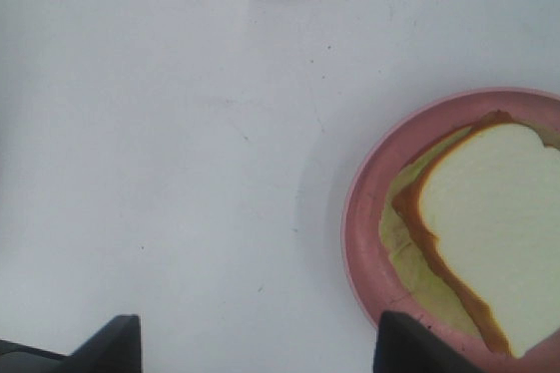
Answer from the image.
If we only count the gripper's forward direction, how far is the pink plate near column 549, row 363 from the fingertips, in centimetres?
Estimated 18.5 centimetres.
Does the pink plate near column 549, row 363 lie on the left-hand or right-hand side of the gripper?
Right, that's it.
